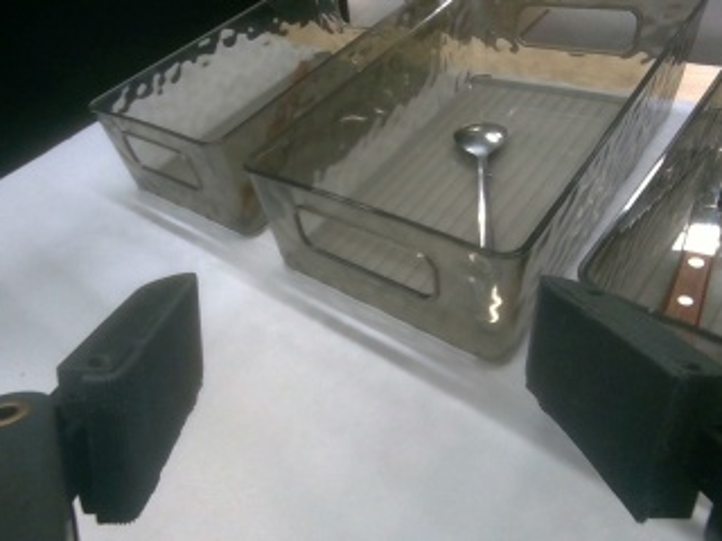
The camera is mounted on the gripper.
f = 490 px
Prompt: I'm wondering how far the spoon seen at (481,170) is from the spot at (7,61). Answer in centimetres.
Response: My estimate is 48.7 cm.

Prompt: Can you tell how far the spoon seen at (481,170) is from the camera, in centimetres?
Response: About 34.0 cm.

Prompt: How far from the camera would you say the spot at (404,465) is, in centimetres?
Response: The depth is 21.4 cm.

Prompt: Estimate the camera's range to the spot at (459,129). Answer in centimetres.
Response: 37.3 cm from the camera.

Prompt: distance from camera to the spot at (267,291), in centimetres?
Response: That's 29.7 cm.

